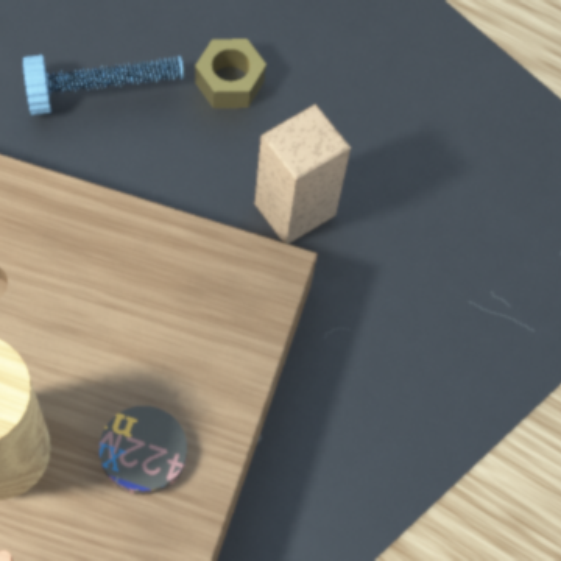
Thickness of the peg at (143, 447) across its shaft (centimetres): 3 centimeters
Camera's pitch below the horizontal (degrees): 66°
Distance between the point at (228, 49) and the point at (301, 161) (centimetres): 9 centimeters
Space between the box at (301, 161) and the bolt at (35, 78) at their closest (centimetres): 6 centimeters
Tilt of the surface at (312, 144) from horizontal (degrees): 0°
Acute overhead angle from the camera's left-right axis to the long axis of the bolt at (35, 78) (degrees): 10°
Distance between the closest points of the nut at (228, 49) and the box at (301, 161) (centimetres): 4 centimeters
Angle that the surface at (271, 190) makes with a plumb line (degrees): 0°
